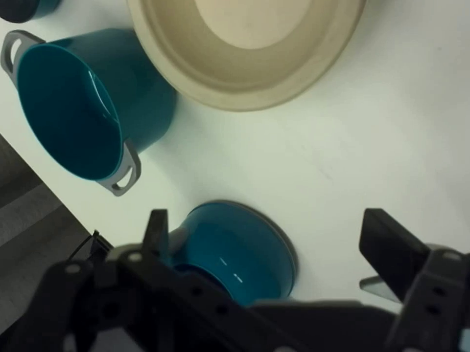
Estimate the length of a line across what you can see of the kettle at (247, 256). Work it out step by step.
True size ≈ 11.7 cm
Edges: (183, 220), (294, 283)
Size in pixels = √((294 - 183)² + (283 - 220)²) = 128 px
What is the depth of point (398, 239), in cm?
13.0
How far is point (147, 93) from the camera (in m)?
0.277
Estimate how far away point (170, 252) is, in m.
0.315
